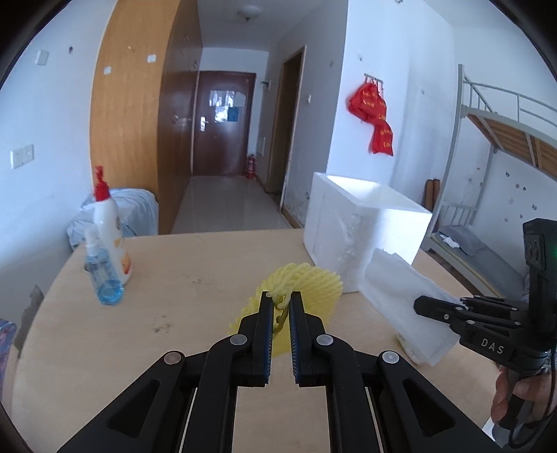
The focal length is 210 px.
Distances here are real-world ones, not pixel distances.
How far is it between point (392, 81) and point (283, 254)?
187.7cm

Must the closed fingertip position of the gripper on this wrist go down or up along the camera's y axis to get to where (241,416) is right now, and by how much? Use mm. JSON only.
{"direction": "down", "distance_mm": 144}

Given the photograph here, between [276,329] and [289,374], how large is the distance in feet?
0.471

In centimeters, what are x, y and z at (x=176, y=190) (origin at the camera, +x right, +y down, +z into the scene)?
(-114.3, -57.0, 212.5)

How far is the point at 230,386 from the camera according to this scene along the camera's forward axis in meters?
0.053

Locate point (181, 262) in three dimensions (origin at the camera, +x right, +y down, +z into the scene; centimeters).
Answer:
(-18.5, 3.7, 37.2)

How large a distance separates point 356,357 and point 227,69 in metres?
4.219

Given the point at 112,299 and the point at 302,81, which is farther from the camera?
the point at 302,81

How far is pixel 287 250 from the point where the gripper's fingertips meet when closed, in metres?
0.324

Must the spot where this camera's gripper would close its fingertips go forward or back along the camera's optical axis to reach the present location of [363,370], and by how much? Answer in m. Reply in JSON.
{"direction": "back", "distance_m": 0.069}

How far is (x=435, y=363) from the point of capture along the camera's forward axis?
147 mm

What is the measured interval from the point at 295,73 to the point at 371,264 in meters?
2.863

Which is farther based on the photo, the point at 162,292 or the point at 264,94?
the point at 264,94

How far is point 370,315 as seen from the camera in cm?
31.2

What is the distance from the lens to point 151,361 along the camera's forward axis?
0.641 ft

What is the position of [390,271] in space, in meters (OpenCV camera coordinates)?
(0.113, 0.029, 0.196)

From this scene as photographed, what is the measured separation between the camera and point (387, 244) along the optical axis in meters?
0.308

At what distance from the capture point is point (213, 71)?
2.728 meters

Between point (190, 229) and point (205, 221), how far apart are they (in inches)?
8.80

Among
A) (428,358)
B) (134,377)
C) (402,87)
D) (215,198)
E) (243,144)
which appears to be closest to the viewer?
(428,358)

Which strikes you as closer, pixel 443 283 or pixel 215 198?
pixel 443 283

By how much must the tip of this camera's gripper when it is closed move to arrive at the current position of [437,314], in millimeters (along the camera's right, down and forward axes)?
(138, 28, 11)

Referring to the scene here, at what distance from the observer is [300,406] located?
7.14 inches

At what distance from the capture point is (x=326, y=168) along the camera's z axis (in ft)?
5.095

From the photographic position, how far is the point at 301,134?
190.5 centimetres

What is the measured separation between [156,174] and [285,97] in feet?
6.442

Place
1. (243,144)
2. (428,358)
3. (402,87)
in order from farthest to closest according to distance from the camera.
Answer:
1. (243,144)
2. (402,87)
3. (428,358)
